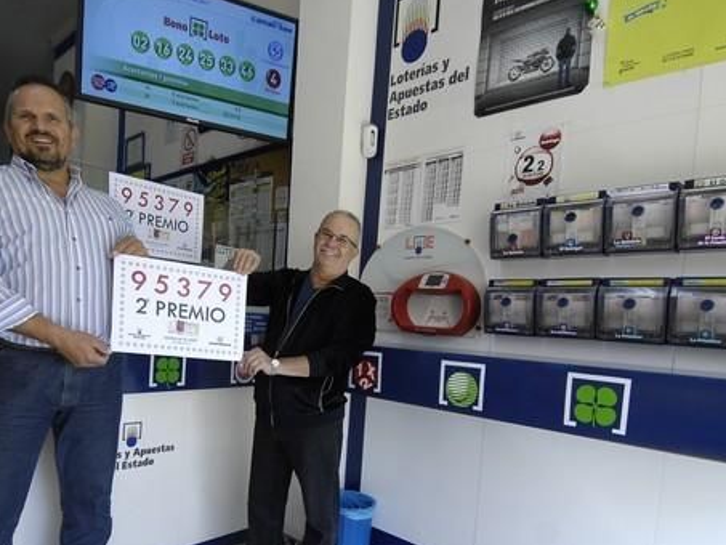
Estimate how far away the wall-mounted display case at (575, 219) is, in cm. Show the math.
Edges: (574, 196), (574, 255)
Real span ~ 17.9 cm
Apparent span = 255 - 196 = 59 px
Focal length ~ 530 px
Depth = focal length * real span / apparent span = 530 * 17.9 / 59 = 160.8 cm
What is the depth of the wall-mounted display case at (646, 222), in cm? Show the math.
Edges: (605, 216), (677, 216)
Real span ~ 20.0 cm
Apparent span = 677 - 605 = 72 px
Depth = focal length * real span / apparent span = 530 * 20.0 / 72 = 147.2 cm
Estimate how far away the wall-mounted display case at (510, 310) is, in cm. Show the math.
Edges: (510, 279), (510, 335)
Real span ~ 18.8 cm
Apparent span = 335 - 279 = 56 px
Depth = focal length * real span / apparent span = 530 * 18.8 / 56 = 177.9 cm
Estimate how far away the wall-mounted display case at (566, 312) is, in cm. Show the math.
Edges: (535, 308), (595, 308)
Real span ~ 18.3 cm
Apparent span = 595 - 535 = 60 px
Depth = focal length * real span / apparent span = 530 * 18.3 / 60 = 161.7 cm
